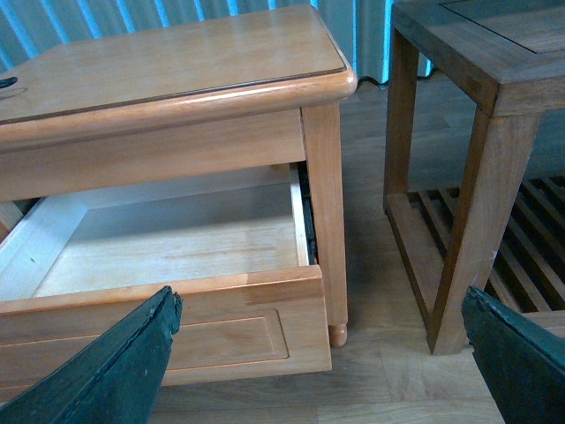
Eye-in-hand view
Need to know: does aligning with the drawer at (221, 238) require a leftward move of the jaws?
Yes
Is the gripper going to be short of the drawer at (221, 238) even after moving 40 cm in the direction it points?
No
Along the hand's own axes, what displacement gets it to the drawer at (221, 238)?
Left by 9.1 cm / down by 18.8 cm / forward by 31.2 cm
